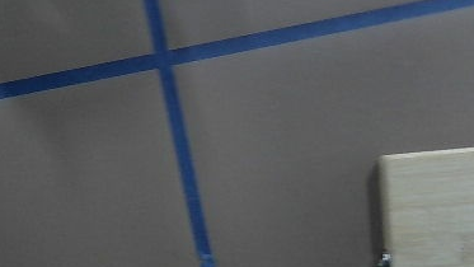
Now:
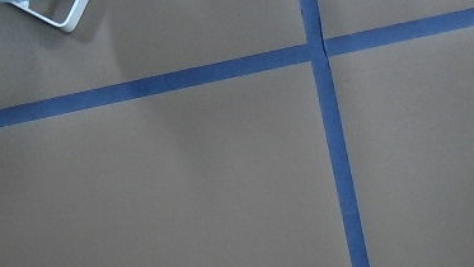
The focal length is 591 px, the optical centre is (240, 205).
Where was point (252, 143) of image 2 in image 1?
[107, 138]
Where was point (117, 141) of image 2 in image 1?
out of view
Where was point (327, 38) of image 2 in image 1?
[171, 49]
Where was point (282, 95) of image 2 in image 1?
[133, 98]
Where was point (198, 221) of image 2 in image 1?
[61, 204]
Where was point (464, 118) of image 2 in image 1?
[289, 120]
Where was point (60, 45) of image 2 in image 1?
out of view
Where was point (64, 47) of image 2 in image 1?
out of view
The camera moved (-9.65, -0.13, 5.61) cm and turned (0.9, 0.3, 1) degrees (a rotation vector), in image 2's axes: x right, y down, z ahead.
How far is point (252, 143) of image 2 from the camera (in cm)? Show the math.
Match in image 1: (107, 138)
Lens distortion: small
With the camera's turn undone = (107, 138) rotated by (-0.9, -0.3, -1) degrees = (103, 150)
Shift in x = 103 − 252 = -149 px
Pixels from centre = 103 − 240 = -137 px
Depth = (focal length × move right − pixels from centre × move ahead) ÷ shift = (591 × (-9.65) − (-137) × 5.61) ÷ (-149) = (-5703.15 − (-768.57)) ÷ (-149) = -4934.58 ÷ (-149) = 33.1 cm
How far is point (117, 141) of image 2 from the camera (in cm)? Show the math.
Match in image 1: out of view, so can't triangulate
Depth ≈ 33.1 cm
